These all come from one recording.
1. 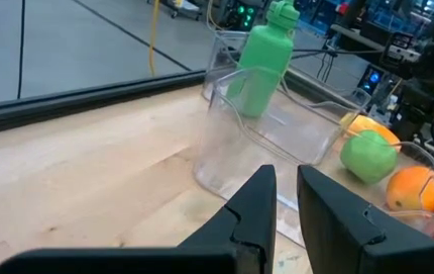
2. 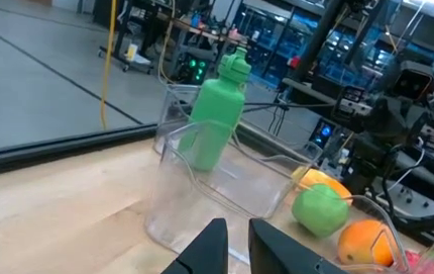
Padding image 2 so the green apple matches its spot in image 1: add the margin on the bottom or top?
Bottom
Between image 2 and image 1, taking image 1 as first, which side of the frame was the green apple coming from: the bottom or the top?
The top
